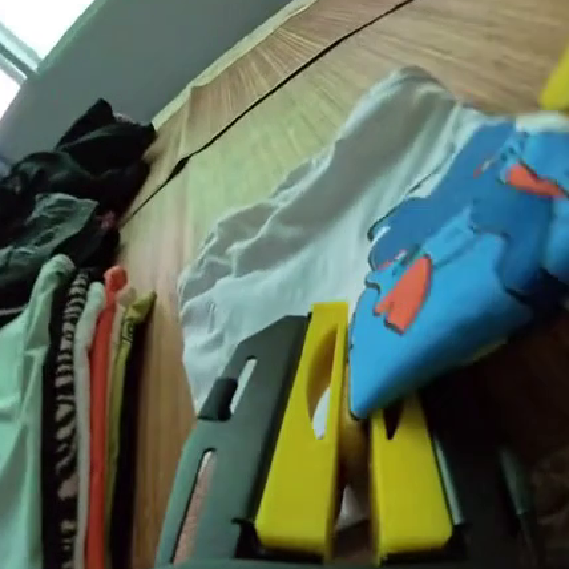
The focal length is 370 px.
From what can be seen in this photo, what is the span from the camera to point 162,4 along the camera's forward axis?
6.284 feet

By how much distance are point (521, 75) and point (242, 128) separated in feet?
1.86

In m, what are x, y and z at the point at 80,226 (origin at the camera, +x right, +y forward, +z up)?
(-0.490, 0.838, 0.141)

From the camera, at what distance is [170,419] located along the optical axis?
39.6cm

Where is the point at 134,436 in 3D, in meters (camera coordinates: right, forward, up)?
(-0.191, 0.429, -0.183)

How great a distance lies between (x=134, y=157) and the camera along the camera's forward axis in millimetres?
1181

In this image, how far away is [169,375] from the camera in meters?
0.44

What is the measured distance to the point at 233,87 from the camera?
3.493 feet

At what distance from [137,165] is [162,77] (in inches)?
59.48

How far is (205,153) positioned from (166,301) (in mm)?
415

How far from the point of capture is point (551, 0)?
0.39 metres

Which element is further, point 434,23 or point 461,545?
point 434,23

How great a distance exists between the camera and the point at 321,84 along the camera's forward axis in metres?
0.66

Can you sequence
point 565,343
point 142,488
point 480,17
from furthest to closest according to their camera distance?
point 480,17 → point 142,488 → point 565,343

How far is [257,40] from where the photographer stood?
1345 millimetres

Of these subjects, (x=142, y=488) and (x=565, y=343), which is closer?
(x=565, y=343)

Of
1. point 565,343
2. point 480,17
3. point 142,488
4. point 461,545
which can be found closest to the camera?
point 461,545

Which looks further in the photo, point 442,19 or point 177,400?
point 442,19

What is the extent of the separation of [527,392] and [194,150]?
877 mm

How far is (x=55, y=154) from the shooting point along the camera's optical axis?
1040mm

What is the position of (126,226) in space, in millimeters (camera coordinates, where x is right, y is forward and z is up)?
(-405, 927, 149)

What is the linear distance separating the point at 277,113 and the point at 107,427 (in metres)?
0.61

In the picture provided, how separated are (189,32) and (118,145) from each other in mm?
1440
